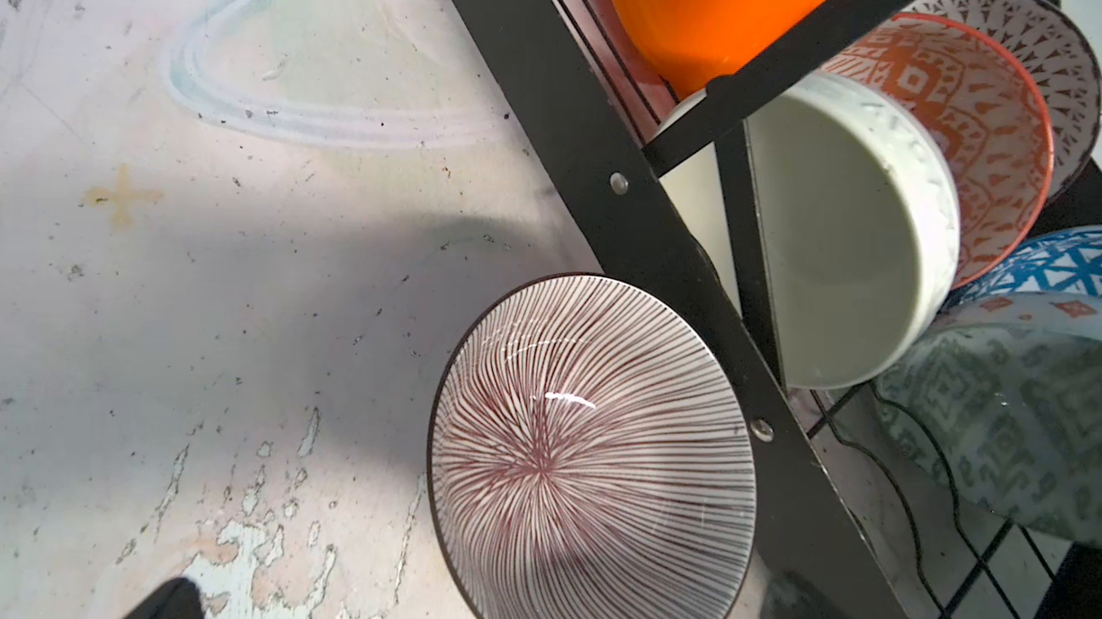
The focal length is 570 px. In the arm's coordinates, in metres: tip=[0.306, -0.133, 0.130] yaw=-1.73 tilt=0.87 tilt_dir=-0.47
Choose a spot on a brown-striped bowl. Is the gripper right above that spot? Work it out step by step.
Brown-striped bowl: at (592, 481)
Where the gripper would land: (350, 545)
Gap right in the picture: about 0.089 m
Gap up in the picture: about 0.019 m
Picture right, in the arm's axes = (cos(yaw), sin(yaw)) = (cos(-1.73), sin(-1.73)) = (-0.159, -0.987)
Picture up, in the arm's axes = (-sin(yaw), cos(yaw)) = (0.987, -0.159)
Move = gap right * picture right + gap up * picture up = 0.089 * (-0.159, -0.987) + 0.019 * (0.987, -0.159) = (0.005, -0.091) m
New position = tip + move = (0.306, -0.133) + (0.005, -0.091) = (0.311, -0.224) m
Length of the move = sqrt(0.005^2 + (-0.091)^2) = 0.091 m
Lined up (within 0.02 m)? 0.091 >= 0.02, so no
